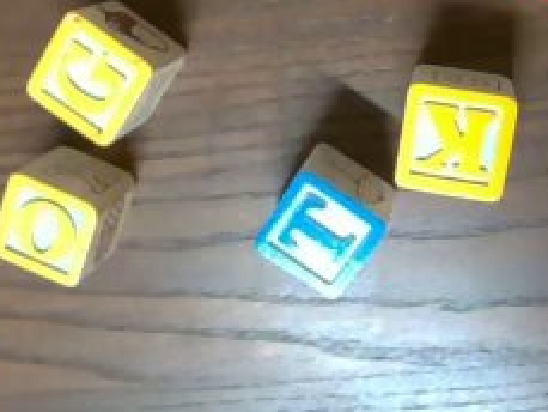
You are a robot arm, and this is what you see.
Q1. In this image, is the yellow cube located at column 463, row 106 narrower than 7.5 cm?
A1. yes

